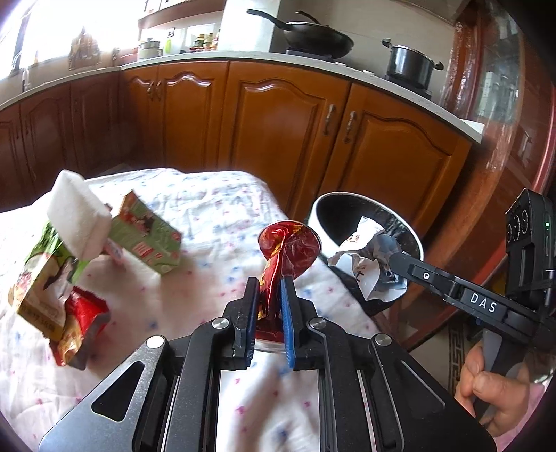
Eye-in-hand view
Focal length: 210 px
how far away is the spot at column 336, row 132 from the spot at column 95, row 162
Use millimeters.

1363 mm

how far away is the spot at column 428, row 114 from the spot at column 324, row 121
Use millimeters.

339 mm

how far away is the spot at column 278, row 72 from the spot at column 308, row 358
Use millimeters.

740 mm

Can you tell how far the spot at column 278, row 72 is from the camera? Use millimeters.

560 mm

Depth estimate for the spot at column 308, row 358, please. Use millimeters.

61 mm

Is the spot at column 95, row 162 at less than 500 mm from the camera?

no

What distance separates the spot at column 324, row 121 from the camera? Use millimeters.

593 mm

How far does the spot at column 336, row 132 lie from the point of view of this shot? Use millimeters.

597 mm

